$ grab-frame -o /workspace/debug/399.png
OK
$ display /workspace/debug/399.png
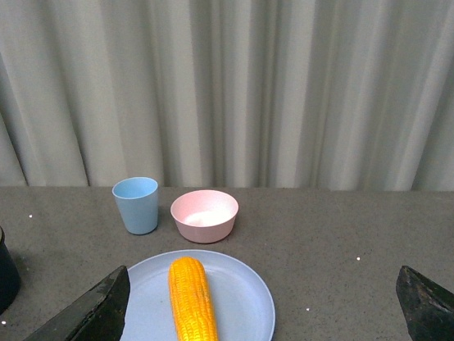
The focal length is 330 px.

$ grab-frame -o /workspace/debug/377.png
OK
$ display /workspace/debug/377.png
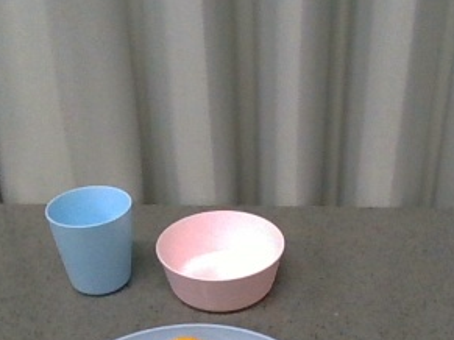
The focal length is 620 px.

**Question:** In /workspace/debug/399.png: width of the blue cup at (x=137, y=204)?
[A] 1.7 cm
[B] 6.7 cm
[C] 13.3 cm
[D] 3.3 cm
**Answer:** B

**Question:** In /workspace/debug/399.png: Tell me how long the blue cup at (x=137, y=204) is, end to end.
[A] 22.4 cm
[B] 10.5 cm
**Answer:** B

